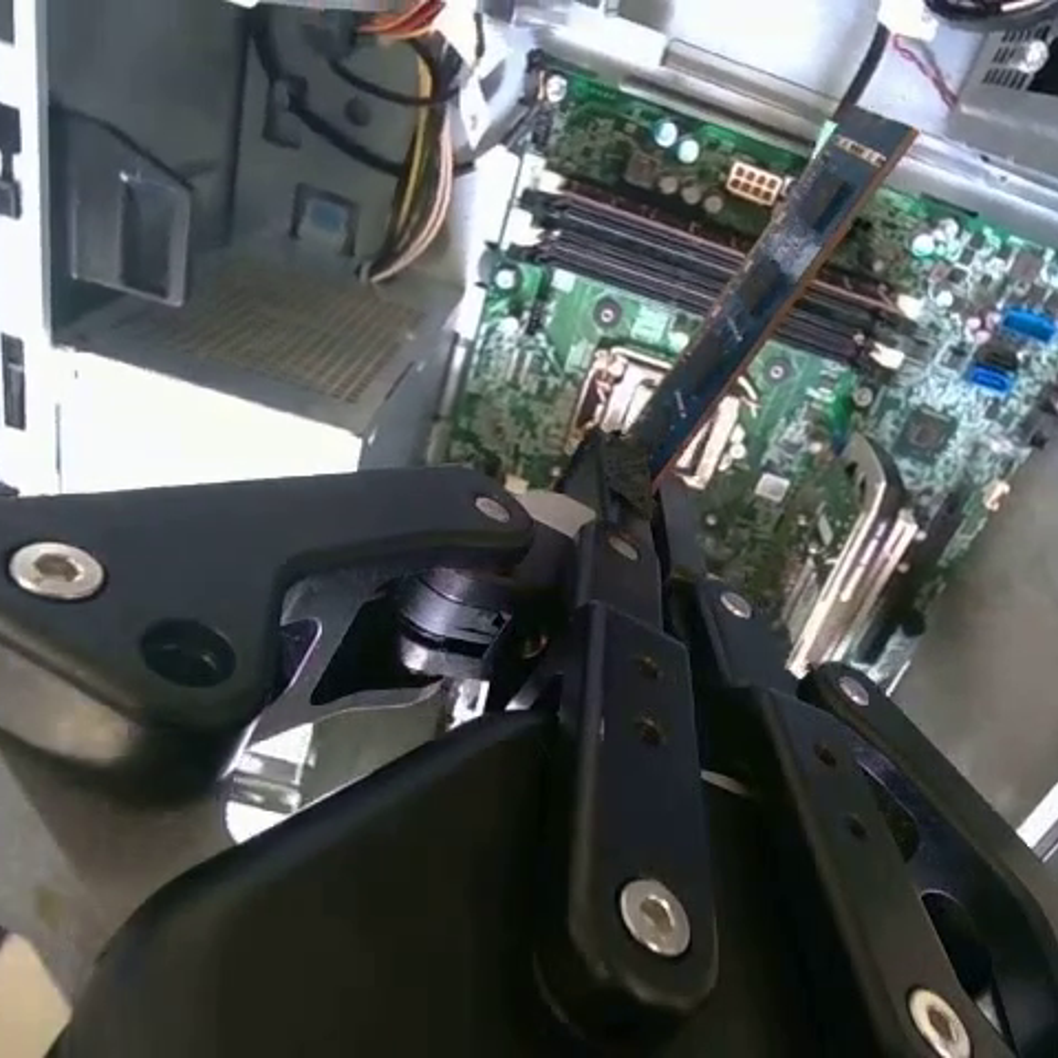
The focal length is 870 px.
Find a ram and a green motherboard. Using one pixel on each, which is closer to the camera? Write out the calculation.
Ram: pixel (770, 289), depth ≈ 14.7 cm
Green motherboard: pixel (935, 331), depth ≈ 35.6 cm
Compare the depths: 14.7 < 35.6
Closer to the camera: ram
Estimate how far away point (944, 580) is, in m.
0.416
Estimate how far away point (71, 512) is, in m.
0.074
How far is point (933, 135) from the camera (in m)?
0.332
